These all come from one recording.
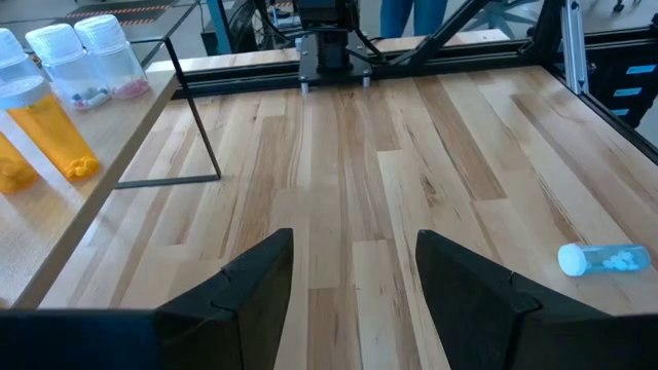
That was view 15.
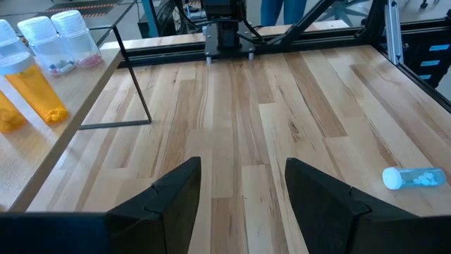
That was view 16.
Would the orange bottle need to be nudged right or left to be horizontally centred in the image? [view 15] right
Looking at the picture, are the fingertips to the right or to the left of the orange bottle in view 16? right
